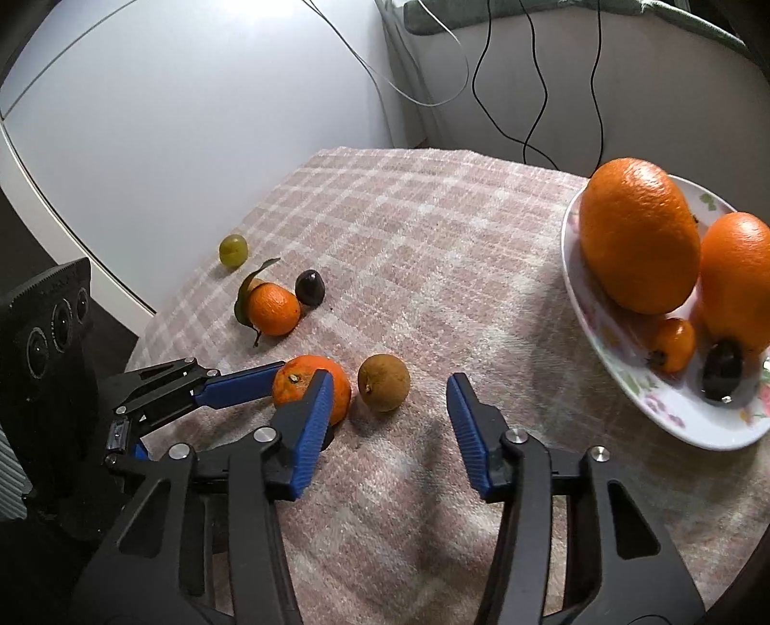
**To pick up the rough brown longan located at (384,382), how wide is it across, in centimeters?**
Roughly 2.5 centimeters.

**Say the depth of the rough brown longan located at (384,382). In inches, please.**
The rough brown longan located at (384,382) sits about 5.1 inches away.

